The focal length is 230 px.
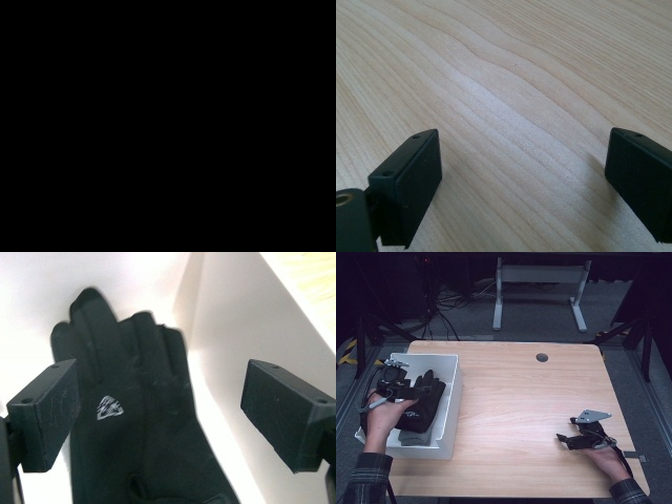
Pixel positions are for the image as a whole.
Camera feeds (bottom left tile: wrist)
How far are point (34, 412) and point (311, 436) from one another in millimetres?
86

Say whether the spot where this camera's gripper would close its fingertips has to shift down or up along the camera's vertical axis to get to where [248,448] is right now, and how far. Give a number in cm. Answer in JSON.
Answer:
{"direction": "down", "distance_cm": 7.1}

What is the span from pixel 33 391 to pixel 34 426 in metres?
0.012

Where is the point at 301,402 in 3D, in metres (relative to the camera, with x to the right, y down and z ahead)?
(0.043, 0.008, 0.077)

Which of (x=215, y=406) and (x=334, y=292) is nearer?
(x=215, y=406)

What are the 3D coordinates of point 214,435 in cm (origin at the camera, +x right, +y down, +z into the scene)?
(4.9, 6.0, 24.6)

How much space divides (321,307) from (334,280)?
71mm

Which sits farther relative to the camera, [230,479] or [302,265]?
[302,265]

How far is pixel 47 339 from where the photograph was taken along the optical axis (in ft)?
0.792

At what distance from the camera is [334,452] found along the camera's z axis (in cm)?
7.3

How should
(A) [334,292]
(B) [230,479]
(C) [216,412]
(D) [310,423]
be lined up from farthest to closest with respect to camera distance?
1. (A) [334,292]
2. (C) [216,412]
3. (B) [230,479]
4. (D) [310,423]

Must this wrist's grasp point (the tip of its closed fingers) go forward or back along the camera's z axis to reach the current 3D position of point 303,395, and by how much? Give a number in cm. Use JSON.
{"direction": "back", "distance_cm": 3.5}

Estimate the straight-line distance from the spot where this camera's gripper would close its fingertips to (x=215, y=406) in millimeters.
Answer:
159

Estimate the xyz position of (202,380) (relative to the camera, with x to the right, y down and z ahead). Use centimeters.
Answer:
(4.0, 0.3, 26.9)

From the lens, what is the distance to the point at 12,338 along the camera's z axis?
22.7cm

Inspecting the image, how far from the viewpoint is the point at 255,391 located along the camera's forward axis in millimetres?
99

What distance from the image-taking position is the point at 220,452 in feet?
0.785

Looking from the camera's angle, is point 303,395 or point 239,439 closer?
point 303,395

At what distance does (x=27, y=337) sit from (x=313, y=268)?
1.426 feet

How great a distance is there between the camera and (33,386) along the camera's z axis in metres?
0.074

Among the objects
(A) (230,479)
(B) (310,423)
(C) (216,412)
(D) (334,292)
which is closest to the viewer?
(B) (310,423)

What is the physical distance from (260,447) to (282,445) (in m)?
0.163

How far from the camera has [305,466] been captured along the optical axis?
80 millimetres

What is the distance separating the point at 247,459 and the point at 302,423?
0.599 feet

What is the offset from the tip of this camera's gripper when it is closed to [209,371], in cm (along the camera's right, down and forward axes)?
(4.7, -1.0, 15.5)

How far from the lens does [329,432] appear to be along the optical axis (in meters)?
0.074

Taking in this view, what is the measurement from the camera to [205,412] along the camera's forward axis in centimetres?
25.4
